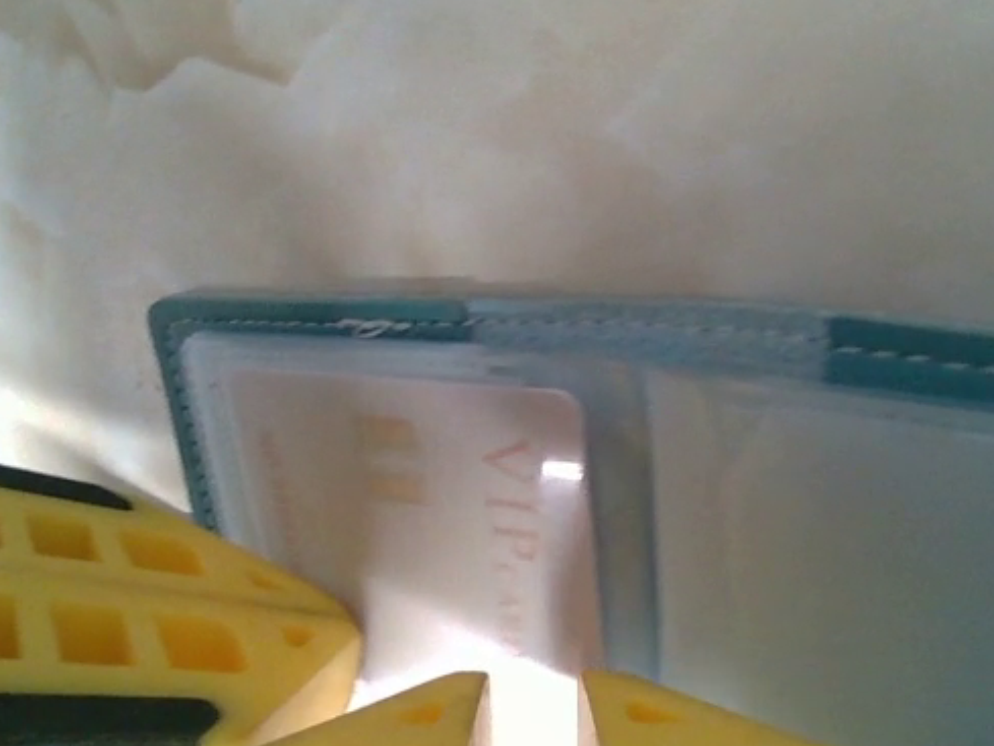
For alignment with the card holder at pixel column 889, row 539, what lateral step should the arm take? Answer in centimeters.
right: 3.7cm
